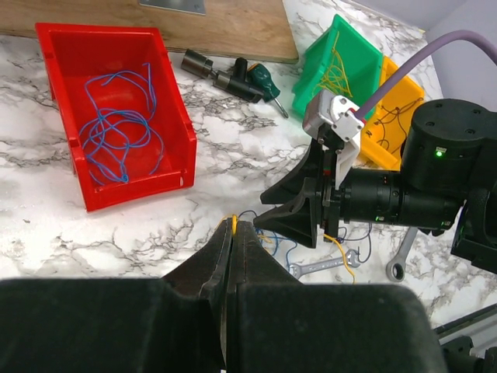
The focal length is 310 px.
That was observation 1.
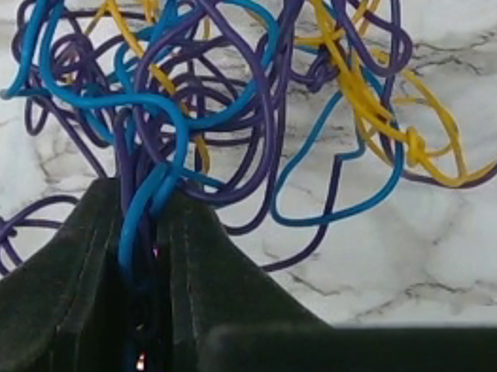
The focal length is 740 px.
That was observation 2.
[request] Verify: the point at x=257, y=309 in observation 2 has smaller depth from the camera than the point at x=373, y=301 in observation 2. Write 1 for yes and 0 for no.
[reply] 1
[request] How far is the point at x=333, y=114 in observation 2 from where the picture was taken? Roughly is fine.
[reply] approximately 10 inches
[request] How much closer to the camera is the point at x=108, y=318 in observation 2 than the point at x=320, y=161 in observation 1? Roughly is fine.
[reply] 8 inches
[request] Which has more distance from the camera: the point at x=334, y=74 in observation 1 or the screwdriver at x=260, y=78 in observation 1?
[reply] the point at x=334, y=74 in observation 1
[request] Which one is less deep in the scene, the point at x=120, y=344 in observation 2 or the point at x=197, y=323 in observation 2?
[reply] the point at x=197, y=323 in observation 2
